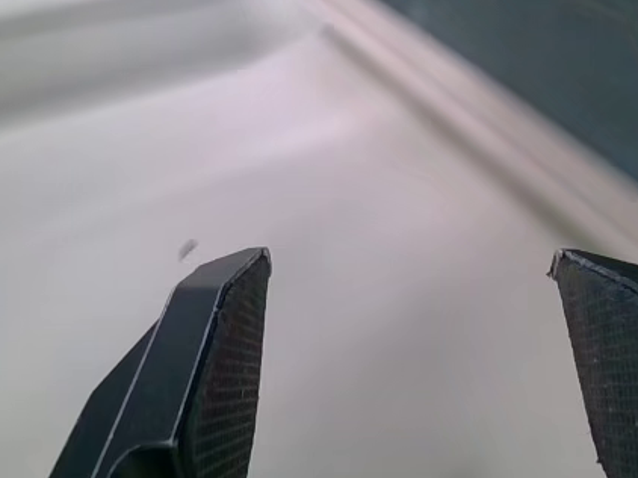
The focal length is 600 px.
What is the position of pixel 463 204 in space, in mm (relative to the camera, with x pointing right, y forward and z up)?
(60, 246, 14)

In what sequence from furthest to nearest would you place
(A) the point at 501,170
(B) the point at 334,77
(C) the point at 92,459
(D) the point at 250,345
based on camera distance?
1. (B) the point at 334,77
2. (A) the point at 501,170
3. (D) the point at 250,345
4. (C) the point at 92,459

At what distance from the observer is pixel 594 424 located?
87 millimetres

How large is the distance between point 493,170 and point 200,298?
193mm

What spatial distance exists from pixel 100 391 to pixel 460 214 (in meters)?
0.197

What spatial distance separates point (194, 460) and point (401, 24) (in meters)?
0.230

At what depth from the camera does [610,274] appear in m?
0.081

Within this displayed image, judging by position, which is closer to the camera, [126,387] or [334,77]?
[126,387]

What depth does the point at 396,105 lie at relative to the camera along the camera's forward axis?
0.302 m

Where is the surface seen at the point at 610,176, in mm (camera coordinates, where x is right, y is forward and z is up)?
(92, 186, 20)

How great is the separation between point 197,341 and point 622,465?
57mm

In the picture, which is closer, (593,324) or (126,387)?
(126,387)

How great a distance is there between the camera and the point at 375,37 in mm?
264

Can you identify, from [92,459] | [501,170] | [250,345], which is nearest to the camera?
[92,459]

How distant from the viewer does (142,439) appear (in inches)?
2.29

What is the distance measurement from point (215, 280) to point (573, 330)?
58 mm

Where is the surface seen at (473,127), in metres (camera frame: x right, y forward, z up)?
(0.060, 0.229, 0.043)

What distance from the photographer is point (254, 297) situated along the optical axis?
0.087 m

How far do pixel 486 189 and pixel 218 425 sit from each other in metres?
0.206

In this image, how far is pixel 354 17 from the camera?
0.276 metres

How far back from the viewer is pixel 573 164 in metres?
0.195

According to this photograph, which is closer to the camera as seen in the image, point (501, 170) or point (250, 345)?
point (250, 345)

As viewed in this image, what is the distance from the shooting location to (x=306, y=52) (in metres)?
0.353
